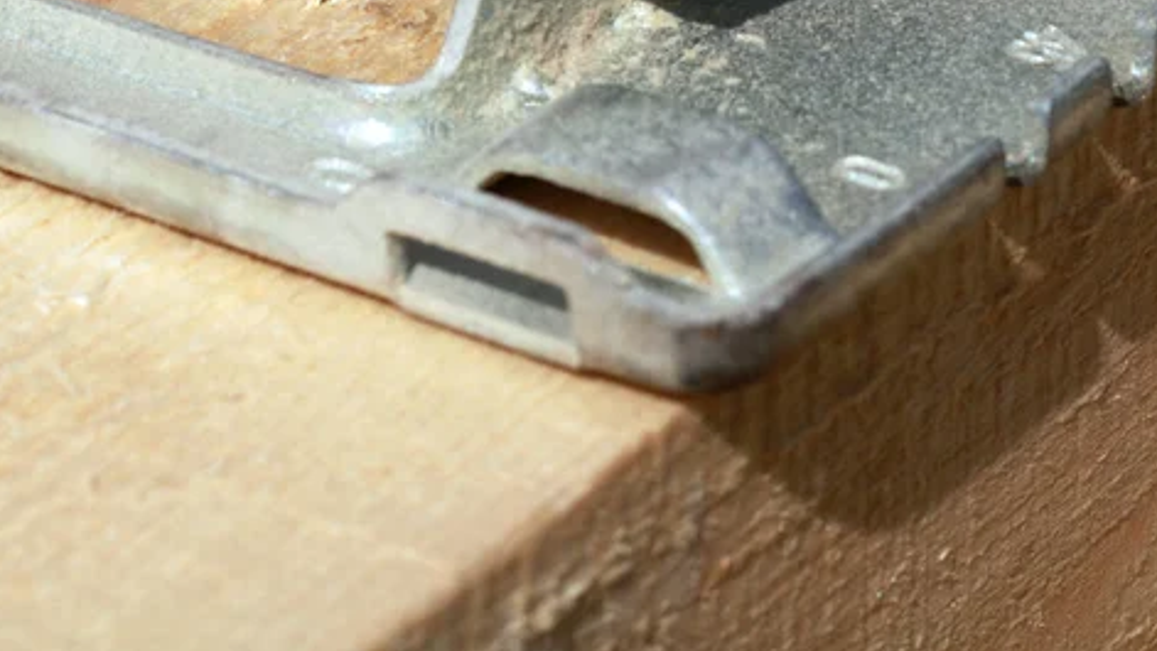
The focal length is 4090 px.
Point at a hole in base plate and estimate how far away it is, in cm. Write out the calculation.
Location: (612, 227)
Endpoints: (497, 178), (708, 273)
Span in pixels = √((708 − 497)² + (273 − 178)²) = 231 px
Physical span ≈ 2.1 cm
Distance from the camera = focal length × physical span ÷ span in pixels = 4090 × 2.1 ÷ 231 = 37.2 cm
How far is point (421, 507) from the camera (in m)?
0.341
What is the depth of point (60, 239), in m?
0.375
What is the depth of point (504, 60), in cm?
38.0
